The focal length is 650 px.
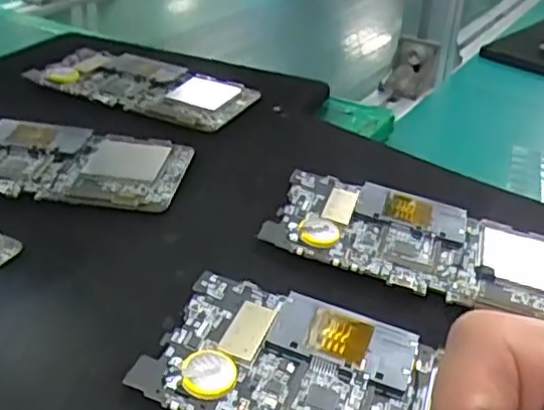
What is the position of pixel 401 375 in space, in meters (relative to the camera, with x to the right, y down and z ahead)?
(0.050, 0.066, 0.252)

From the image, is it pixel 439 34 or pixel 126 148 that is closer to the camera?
pixel 126 148

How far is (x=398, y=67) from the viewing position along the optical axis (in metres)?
0.537

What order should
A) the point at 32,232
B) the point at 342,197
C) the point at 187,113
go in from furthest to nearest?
the point at 187,113 → the point at 342,197 → the point at 32,232

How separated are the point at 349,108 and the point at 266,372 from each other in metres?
0.270

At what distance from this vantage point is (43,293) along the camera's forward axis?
0.271m

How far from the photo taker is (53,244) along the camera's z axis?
29.7 cm

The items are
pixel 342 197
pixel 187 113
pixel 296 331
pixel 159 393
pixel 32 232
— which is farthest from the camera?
pixel 187 113

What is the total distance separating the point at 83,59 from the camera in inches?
18.60

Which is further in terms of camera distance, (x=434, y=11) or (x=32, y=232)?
(x=434, y=11)

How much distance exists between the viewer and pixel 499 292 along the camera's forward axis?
0.991ft

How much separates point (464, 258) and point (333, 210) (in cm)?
6.8

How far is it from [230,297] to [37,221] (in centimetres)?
10.4

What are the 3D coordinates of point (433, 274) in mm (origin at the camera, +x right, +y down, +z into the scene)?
(76, 33, 304)

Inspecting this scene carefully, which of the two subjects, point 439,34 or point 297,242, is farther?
point 439,34

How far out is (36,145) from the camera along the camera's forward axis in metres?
0.361

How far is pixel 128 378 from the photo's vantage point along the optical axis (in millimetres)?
234

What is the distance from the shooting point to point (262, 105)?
44.7cm

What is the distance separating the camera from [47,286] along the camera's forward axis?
0.899ft

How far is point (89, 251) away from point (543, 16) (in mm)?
667

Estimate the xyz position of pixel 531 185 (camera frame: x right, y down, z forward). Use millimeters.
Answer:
(188, -14, 466)

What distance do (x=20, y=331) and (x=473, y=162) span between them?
342 millimetres

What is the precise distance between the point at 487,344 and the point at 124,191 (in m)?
0.230
